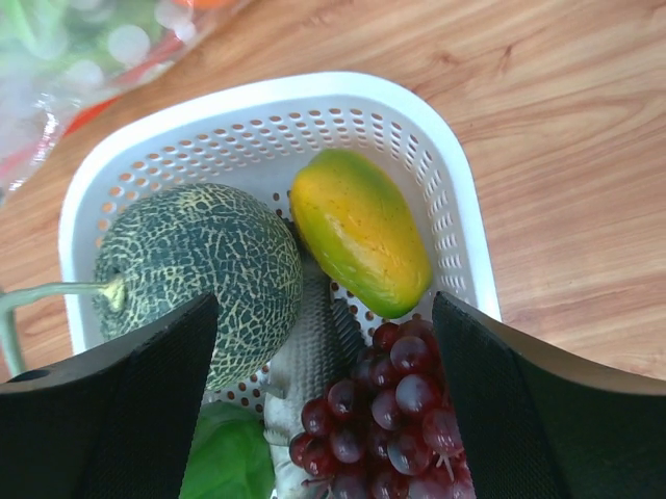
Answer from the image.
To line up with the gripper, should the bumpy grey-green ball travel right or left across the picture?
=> right
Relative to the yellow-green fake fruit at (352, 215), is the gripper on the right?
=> no
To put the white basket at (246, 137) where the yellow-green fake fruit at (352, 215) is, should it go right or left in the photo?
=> right
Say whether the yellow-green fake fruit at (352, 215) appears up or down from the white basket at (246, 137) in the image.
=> down
